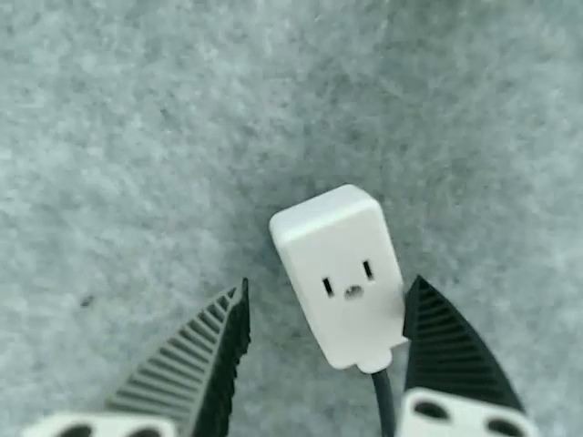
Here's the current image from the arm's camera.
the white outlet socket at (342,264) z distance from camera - 10.8 cm
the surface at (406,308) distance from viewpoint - 10.8 cm
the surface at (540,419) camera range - 16.3 cm
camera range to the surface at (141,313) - 12.8 cm
